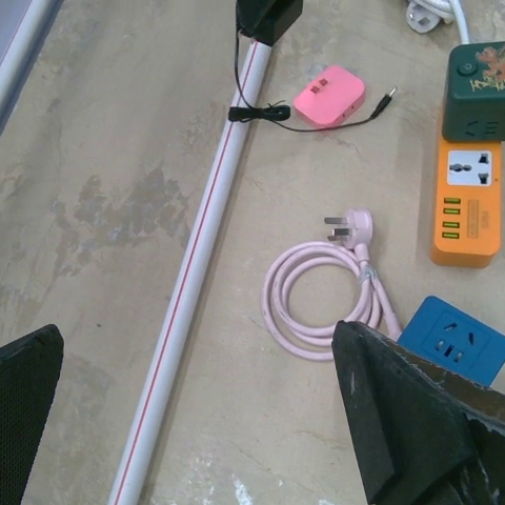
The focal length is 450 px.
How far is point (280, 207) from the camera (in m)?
0.457
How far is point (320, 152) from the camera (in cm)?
46.5
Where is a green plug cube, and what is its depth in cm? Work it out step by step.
Pixel: (489, 67)
Edges: (487, 43), (487, 140)
Apparent size = 140 - 43 = 97 px
Real size ≈ 7.5 cm
Distance from the camera = focal length * real size / apparent size = 450 * 7.5 / 97 = 34.8 cm
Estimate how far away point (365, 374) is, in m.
0.118
